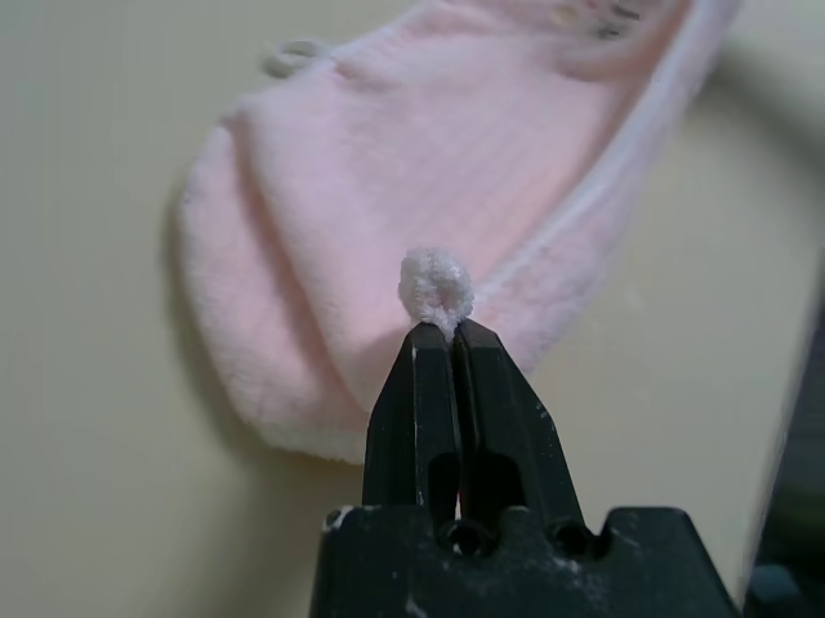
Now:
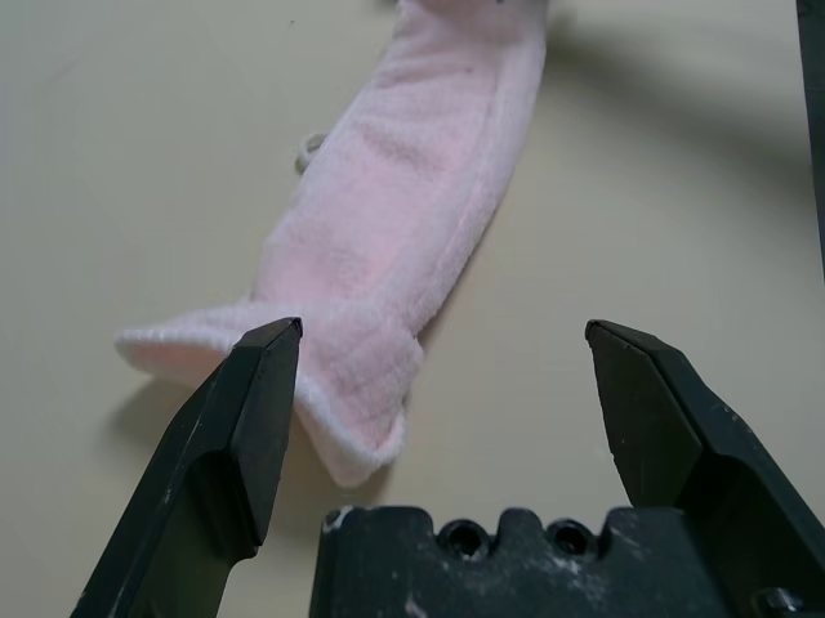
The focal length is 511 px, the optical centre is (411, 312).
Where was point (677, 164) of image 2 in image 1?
[733, 143]
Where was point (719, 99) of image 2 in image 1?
[788, 109]
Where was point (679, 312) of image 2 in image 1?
[698, 249]
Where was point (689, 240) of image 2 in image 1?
[724, 201]
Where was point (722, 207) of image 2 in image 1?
[761, 188]
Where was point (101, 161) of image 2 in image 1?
out of view
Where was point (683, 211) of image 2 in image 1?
[726, 179]
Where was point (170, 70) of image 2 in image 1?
out of view
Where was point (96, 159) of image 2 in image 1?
out of view
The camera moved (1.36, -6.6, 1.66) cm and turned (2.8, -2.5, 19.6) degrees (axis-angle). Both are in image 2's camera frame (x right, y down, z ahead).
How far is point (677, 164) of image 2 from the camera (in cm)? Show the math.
Match in image 1: (733, 143)
Lens distortion: small
With the camera's turn undone = (733, 143) rotated by (-2.8, 2.5, -19.6) degrees = (685, 64)
Shift in y = 64 − 164 = -100 px
Pixels from centre = 64 − 312 = -248 px
Depth = (focal length × move down − pixels from centre × move ahead) / shift = (511 × (-6.6) − (-248) × 1.66) / (-100) = (-3372.6 − (-411.68)) / (-100) = -2960.92 / (-100) = 29.6 cm
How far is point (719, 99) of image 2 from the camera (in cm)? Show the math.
Match in image 1: (788, 109)
Lens distortion: small
With the camera's turn undone = (788, 109) rotated by (-2.8, 2.5, -19.6) degrees = (726, 13)
Shift in y = 13 − 99 = -86 px
Pixels from centre = 13 − 312 = -299 px
Depth = (focal length × move down − pixels from centre × move ahead) / shift = (511 × (-6.6) − (-299) × 1.66) / (-86) = (-3372.6 − (-496.34)) / (-86) = -2876.26 / (-86) = 33.4 cm
